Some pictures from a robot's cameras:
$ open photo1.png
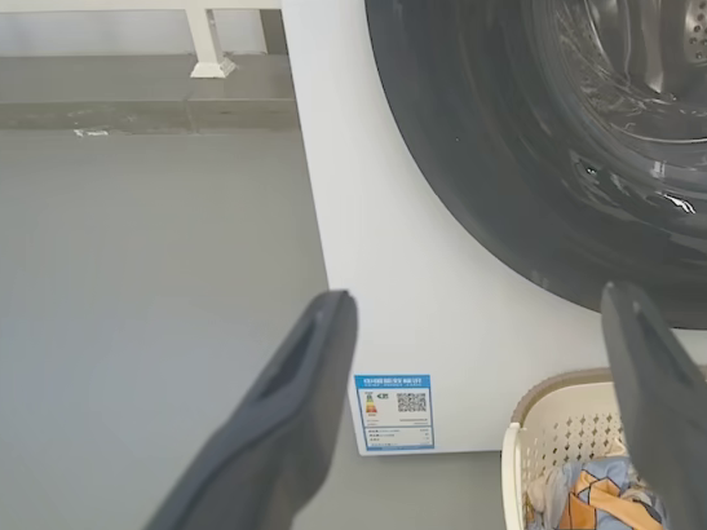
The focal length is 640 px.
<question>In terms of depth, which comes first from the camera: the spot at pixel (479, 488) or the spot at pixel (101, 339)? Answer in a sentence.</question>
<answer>In this photo, of the spot at pixel (479, 488) and the spot at pixel (101, 339), the one closer to the camera is the spot at pixel (479, 488).</answer>
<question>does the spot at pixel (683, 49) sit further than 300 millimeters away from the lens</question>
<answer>yes</answer>
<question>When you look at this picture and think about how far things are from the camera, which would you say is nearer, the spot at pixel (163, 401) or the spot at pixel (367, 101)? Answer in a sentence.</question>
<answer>Of the two, the spot at pixel (163, 401) and the spot at pixel (367, 101), the one nearest the camera is the spot at pixel (367, 101).</answer>
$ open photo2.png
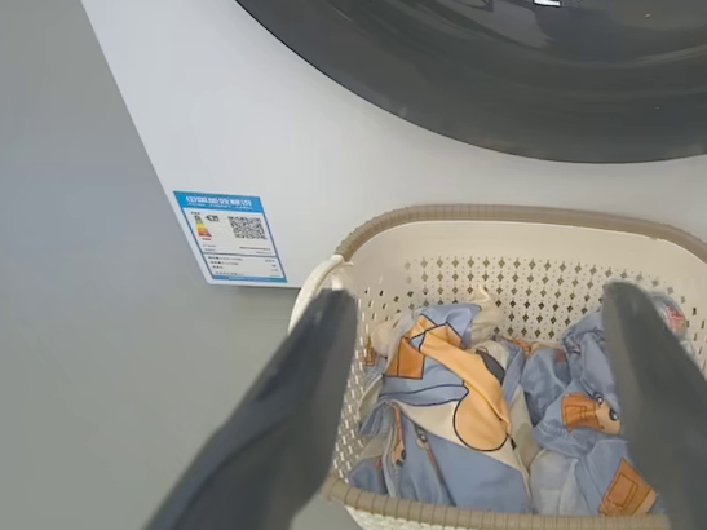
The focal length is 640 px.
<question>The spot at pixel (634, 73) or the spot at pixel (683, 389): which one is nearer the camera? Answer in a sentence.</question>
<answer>Comparing how far the spot at pixel (634, 73) and the spot at pixel (683, 389) are from the camera, the nearer is the spot at pixel (683, 389).</answer>
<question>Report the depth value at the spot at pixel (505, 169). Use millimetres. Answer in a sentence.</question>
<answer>The spot at pixel (505, 169) is at a depth of 430 millimeters.</answer>
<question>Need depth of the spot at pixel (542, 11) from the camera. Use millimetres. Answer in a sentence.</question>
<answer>The range from the camera to the spot at pixel (542, 11) is 317 millimeters.</answer>
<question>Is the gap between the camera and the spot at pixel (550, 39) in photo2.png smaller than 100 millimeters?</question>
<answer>no</answer>
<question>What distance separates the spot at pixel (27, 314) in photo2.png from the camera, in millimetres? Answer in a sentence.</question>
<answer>Relative to the camera, the spot at pixel (27, 314) in photo2.png sits at a depth of 614 millimeters.</answer>
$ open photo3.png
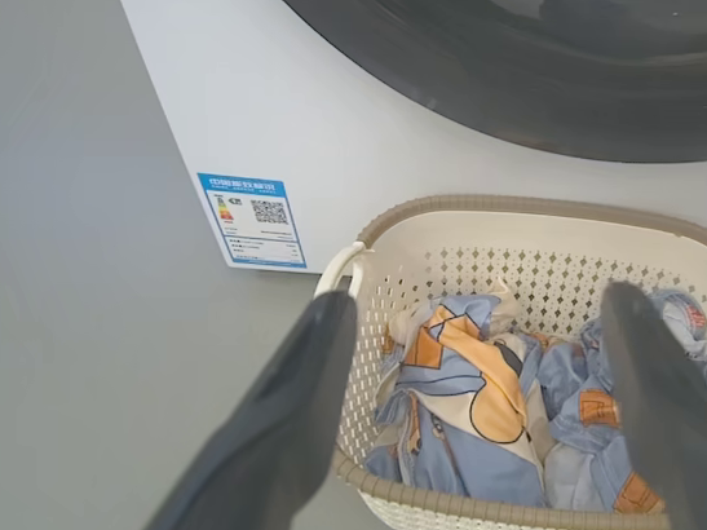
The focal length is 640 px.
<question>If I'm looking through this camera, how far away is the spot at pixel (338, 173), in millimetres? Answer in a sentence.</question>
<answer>Relative to the camera, the spot at pixel (338, 173) sits at a depth of 469 millimeters.</answer>
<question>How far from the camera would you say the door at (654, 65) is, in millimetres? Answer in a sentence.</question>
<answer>The camera sees the door at (654, 65) at a depth of 307 millimeters.</answer>
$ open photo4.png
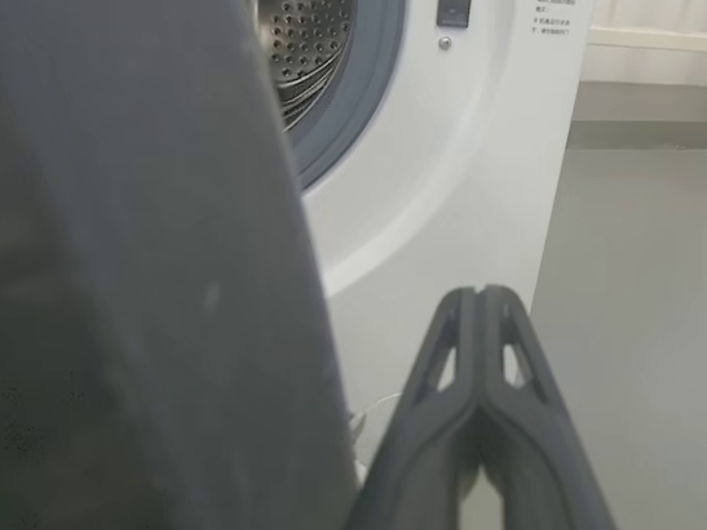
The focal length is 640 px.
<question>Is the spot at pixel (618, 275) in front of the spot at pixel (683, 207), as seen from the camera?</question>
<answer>yes</answer>
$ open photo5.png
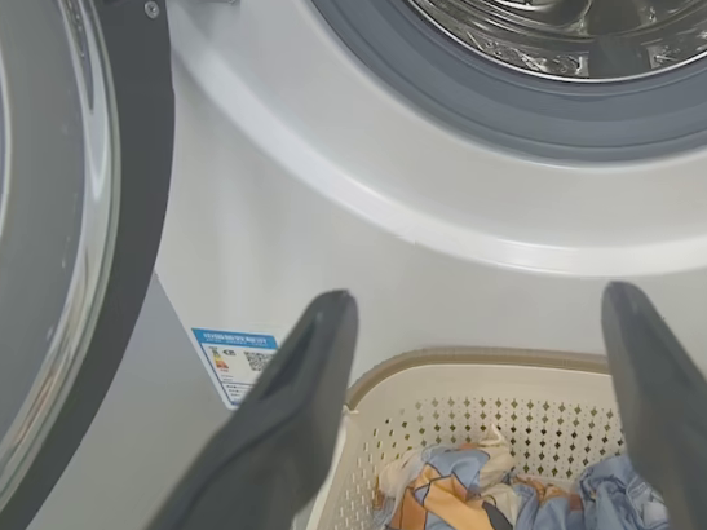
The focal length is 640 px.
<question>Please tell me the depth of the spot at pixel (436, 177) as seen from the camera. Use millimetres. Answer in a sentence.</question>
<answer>In camera coordinates, the spot at pixel (436, 177) has a depth of 380 millimeters.</answer>
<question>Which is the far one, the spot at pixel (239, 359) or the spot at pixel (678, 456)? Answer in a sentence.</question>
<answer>Of the two, the spot at pixel (239, 359) and the spot at pixel (678, 456), the farther is the spot at pixel (239, 359).</answer>
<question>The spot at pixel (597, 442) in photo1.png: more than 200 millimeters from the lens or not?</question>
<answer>yes</answer>
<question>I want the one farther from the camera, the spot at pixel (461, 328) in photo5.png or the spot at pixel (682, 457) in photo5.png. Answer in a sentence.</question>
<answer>Between the spot at pixel (461, 328) in photo5.png and the spot at pixel (682, 457) in photo5.png, the more distant from the lens is the spot at pixel (461, 328) in photo5.png.</answer>
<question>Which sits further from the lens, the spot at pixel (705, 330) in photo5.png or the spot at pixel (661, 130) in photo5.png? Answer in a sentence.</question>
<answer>Ranking the spot at pixel (661, 130) in photo5.png and the spot at pixel (705, 330) in photo5.png by depth, the farther comes out as the spot at pixel (705, 330) in photo5.png.</answer>
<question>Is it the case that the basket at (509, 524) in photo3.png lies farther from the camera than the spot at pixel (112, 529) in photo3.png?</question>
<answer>no</answer>
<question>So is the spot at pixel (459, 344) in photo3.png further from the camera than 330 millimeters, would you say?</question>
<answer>yes</answer>
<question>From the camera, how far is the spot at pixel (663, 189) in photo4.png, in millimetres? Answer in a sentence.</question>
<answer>The depth of the spot at pixel (663, 189) in photo4.png is 1135 millimeters.</answer>
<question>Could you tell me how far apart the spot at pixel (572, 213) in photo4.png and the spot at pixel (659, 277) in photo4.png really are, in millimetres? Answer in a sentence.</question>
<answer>In the real scene, the spot at pixel (572, 213) in photo4.png and the spot at pixel (659, 277) in photo4.png are separated by 205 millimeters, point to point.</answer>
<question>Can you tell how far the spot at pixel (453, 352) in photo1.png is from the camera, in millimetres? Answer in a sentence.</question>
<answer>The spot at pixel (453, 352) in photo1.png has a depth from the camera of 527 millimeters.</answer>
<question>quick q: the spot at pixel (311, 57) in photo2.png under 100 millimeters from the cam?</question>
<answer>no</answer>
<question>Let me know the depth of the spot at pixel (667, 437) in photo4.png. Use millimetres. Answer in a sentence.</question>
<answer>The distance between the camera and the spot at pixel (667, 437) in photo4.png comes out to 670 millimeters.</answer>
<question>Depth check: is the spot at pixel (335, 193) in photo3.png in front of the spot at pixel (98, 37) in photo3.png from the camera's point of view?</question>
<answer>yes</answer>
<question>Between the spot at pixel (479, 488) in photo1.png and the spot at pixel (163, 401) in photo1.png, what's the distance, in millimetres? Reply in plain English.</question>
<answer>Straight-line distance, the spot at pixel (479, 488) in photo1.png to the spot at pixel (163, 401) in photo1.png: 339 millimeters.</answer>
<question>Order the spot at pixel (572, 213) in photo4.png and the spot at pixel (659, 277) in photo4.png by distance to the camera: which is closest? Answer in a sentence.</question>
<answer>Looking at the spot at pixel (572, 213) in photo4.png and the spot at pixel (659, 277) in photo4.png, what sits nearer the lens is the spot at pixel (659, 277) in photo4.png.</answer>
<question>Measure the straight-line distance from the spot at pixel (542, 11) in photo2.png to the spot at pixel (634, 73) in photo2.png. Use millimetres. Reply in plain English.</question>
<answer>Straight-line distance, the spot at pixel (542, 11) in photo2.png to the spot at pixel (634, 73) in photo2.png: 61 millimeters.</answer>
